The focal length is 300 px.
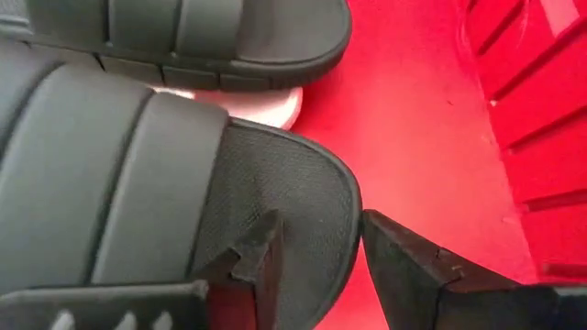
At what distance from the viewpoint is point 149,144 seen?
0.079m

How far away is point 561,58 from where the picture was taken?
129mm

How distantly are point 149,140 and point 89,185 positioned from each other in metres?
0.018

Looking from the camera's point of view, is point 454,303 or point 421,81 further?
point 421,81

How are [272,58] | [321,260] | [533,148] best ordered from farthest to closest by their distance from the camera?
[533,148] → [272,58] → [321,260]

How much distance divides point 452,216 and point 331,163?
91 mm

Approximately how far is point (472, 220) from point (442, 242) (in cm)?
2.1

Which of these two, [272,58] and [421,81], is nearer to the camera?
[272,58]

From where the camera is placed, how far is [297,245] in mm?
106

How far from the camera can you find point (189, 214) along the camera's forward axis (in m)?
0.079

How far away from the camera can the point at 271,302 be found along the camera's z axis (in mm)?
79

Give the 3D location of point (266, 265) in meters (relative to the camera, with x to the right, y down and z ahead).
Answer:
(-0.007, 0.024, 0.072)

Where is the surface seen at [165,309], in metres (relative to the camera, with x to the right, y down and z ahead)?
(-0.016, 0.017, 0.035)

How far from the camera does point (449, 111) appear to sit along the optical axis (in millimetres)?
175

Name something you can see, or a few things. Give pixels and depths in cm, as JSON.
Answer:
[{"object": "black slide", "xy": [138, 165], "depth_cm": 7.7}]

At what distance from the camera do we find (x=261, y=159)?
0.340ft

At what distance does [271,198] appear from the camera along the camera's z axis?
105 millimetres

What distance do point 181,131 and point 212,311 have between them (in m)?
0.057
